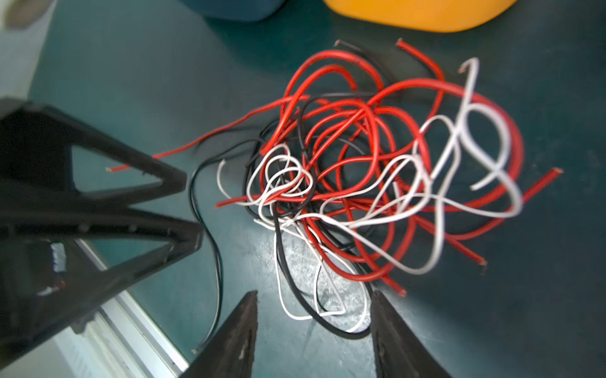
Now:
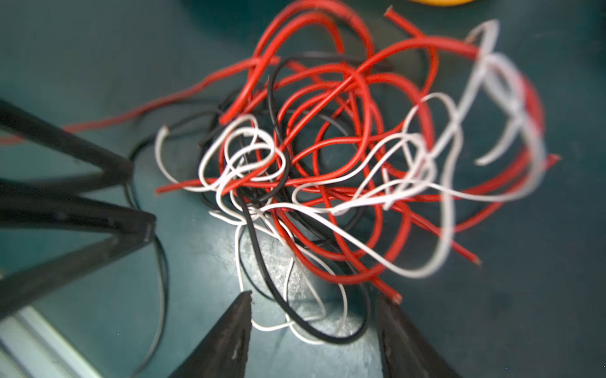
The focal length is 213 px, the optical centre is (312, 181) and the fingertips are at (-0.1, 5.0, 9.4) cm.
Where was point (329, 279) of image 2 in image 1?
[349, 277]
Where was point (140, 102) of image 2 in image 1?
[200, 132]
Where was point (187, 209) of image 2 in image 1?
[237, 218]
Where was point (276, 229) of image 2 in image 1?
[305, 235]
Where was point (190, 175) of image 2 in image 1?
[239, 192]
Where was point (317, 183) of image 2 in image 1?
[339, 197]
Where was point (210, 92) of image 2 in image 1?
[253, 121]
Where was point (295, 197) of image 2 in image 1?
[323, 207]
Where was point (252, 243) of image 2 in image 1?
[279, 248]
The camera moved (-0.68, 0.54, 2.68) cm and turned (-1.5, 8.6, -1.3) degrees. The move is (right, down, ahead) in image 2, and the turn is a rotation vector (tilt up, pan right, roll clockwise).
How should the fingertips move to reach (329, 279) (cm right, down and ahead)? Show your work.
Same point in image 1: (349, 277)
Lens distortion: small
Corrected for the turn = (349, 277) rotated by (1.5, -8.6, 1.3) degrees = (314, 270)
Disparity in x = 314 - 329 = -15 px
Pixels from centre = 314 - 312 = 2 px
Depth = (focal length * move right - pixels from centre * move ahead) / disparity = (213 * (-0.68) - 2 * 2.68) / (-15) = (-144.84 - 5.36) / (-15) = -150.2 / (-15) = 10.0 cm
Right of the camera: about 0.8 cm
Down from the camera: about 4.3 cm
From the fingertips = (right, down, depth) - fingertips = (0.8, 4.3, 10.0) - (-0.1, 5.0, 9.4) = (0.9, -0.7, 0.6) cm
Between the fingers? maybe
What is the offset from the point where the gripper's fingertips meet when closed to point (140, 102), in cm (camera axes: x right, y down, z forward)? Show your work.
Same point in image 1: (200, 132)
Lens distortion: small
Corrected for the turn = (200, 132) rotated by (1.5, -8.6, 1.3) degrees = (156, 118)
Disparity in x = 156 - 140 = 16 px
Pixels from centre = 156 - 312 = -156 px
Depth = (focal length * move right - pixels from centre * move ahead) / disparity = (213 * (-0.68) - (-156) * 2.68) / 16 = (-144.84 - (-418.08)) / 16 = 273.24 / 16 = 17.1 cm
Right of the camera: about -13.9 cm
Down from the camera: about -6.0 cm
From the fingertips = (right, down, depth) - fingertips = (-13.9, -6.0, 17.1) - (-0.1, 5.0, 9.4) = (-13.8, -11.0, 7.7) cm
Between the fingers? no
